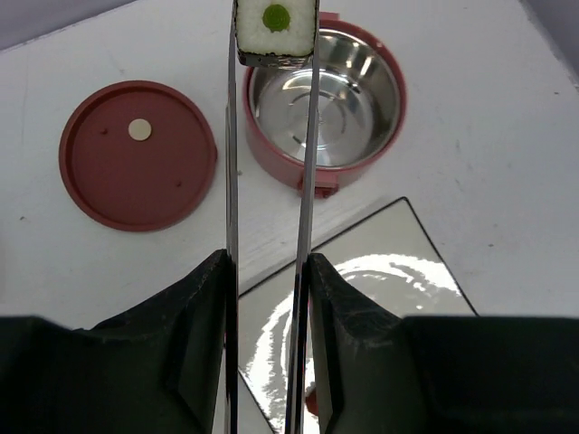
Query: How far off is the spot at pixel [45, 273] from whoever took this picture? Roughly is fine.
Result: Around 33 centimeters.
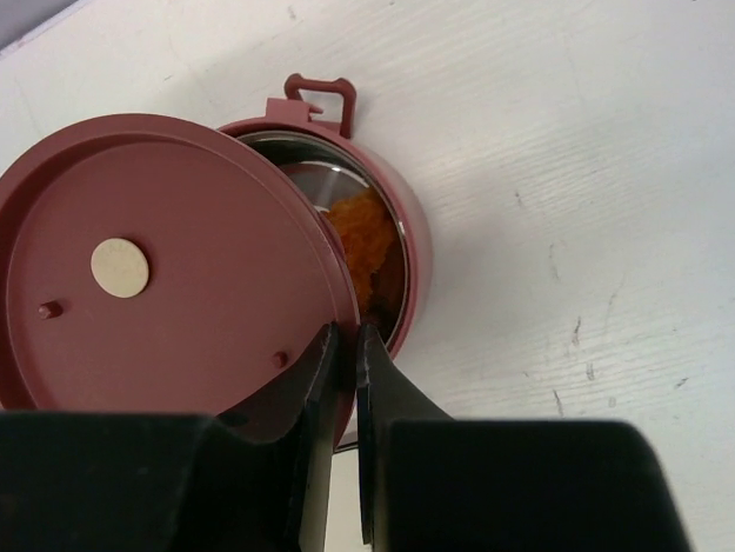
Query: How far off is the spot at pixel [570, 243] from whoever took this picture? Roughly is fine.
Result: Around 25 centimeters.
